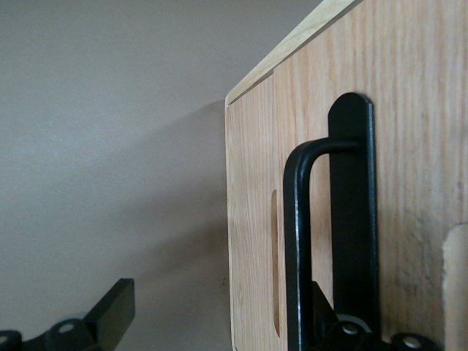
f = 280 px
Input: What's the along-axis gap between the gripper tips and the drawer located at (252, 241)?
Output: 11.8 cm
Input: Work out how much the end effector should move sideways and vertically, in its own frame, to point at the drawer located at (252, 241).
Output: right: 2.9 cm / down: 3.0 cm
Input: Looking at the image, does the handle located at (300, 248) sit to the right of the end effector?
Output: yep
